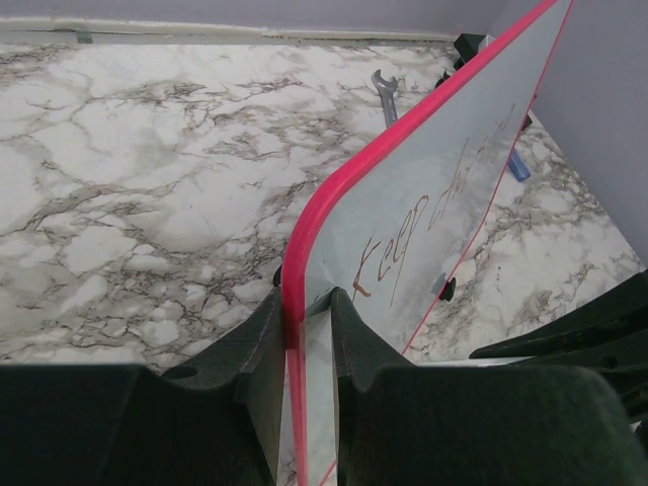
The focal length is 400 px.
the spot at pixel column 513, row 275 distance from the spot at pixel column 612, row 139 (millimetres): 407
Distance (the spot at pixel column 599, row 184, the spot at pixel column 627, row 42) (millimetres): 253
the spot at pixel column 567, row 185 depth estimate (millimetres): 750
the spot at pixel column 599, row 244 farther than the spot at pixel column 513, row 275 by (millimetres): 133
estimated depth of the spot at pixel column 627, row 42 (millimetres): 689
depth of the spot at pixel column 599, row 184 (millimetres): 781
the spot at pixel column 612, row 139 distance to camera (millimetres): 745
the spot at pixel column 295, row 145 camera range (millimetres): 504
